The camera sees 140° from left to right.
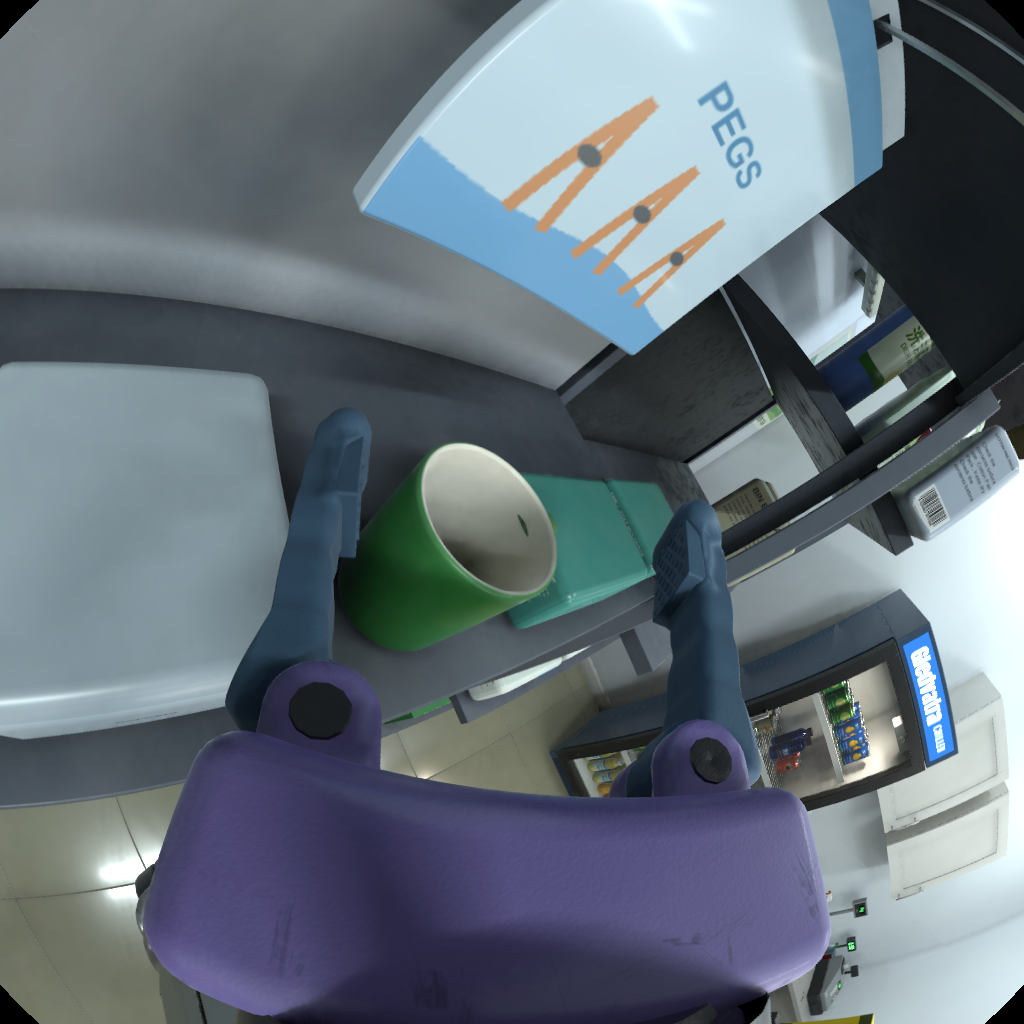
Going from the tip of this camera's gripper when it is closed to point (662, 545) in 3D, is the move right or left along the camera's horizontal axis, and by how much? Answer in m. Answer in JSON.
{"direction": "right", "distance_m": 0.047}

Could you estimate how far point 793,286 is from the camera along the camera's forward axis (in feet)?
2.415

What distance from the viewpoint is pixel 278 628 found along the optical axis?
0.061m

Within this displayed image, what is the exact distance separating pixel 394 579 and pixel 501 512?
0.076 meters

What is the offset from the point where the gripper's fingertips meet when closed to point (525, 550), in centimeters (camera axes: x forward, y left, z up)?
(8.3, -0.3, -2.8)

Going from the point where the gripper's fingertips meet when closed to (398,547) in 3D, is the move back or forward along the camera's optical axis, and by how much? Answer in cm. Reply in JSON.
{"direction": "forward", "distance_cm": 3.3}

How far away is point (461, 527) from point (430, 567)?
8.5 centimetres

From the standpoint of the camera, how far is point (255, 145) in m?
0.149

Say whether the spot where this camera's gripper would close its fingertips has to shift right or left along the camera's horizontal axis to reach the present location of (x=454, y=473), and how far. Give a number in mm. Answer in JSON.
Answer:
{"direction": "left", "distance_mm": 34}

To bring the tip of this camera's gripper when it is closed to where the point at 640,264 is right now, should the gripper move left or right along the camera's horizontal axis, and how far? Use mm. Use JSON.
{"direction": "right", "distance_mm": 39}

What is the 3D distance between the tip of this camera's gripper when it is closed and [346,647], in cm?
13.8

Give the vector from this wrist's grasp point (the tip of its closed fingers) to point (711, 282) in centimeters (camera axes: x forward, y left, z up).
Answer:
(0.3, -7.6, 8.5)

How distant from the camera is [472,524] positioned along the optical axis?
24.0 centimetres

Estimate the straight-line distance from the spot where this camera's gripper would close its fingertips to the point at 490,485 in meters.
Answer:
0.088

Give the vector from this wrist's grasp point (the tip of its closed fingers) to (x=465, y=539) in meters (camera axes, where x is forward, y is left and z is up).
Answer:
(0.111, 0.031, -0.024)

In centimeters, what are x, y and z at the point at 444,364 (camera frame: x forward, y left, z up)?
(40.9, 6.9, 15.1)

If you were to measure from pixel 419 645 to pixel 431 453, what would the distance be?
0.339 ft

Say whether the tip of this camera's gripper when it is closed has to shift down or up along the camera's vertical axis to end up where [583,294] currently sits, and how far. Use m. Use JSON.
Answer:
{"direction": "up", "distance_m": 0.064}

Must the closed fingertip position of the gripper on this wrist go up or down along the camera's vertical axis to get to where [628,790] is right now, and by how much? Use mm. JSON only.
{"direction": "down", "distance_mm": 61}

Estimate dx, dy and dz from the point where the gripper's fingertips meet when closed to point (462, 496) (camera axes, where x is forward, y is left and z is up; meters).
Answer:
(0.094, 0.031, 0.001)
